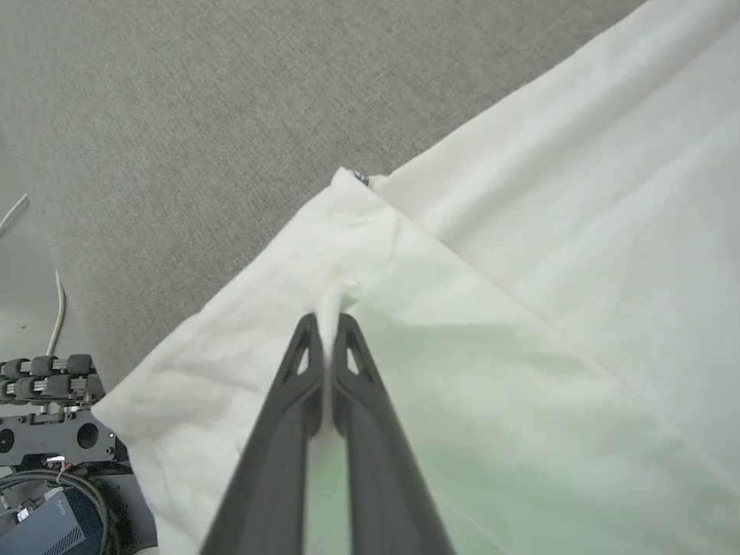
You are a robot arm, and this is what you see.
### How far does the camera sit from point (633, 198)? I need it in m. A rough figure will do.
0.15 metres

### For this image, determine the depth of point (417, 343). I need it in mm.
145 millimetres

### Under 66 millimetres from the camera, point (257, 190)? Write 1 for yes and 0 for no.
0

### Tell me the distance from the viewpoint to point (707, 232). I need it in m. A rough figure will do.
0.15 metres

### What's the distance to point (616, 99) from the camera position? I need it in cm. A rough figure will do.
15 centimetres

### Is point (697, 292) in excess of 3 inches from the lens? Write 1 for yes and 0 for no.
1

